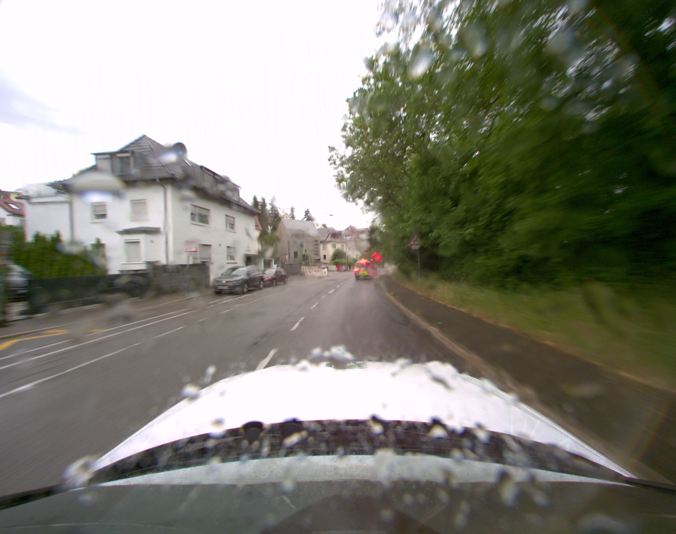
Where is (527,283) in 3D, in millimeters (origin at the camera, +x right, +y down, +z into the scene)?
(5844, 572, 7988)

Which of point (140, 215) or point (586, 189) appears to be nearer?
point (586, 189)

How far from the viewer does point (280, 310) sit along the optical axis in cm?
877

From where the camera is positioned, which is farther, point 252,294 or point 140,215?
point 140,215

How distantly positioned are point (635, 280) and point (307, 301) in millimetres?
9626

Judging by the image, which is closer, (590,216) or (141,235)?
(590,216)

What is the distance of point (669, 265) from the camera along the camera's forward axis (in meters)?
4.67

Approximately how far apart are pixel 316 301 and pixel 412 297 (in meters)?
4.16

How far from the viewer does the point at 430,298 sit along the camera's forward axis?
10318 mm

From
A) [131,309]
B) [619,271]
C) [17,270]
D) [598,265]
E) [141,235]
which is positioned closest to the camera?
[619,271]

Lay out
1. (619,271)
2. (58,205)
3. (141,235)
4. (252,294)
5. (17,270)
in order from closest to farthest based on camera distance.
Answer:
1. (619,271)
2. (17,270)
3. (252,294)
4. (141,235)
5. (58,205)

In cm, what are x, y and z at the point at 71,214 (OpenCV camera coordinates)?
(-1912, -356, 1784)

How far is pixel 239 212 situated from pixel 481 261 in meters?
23.8

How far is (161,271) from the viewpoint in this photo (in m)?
13.9

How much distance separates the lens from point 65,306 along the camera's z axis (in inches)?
359

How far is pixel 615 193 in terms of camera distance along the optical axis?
434 centimetres

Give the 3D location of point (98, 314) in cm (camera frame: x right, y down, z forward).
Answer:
(-858, 170, 889)

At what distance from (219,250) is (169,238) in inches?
214

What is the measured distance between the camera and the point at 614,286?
4538mm

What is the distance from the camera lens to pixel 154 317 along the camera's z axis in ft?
26.8

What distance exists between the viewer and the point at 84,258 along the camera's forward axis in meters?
13.5

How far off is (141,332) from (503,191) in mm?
9937

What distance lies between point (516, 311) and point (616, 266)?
1.90m
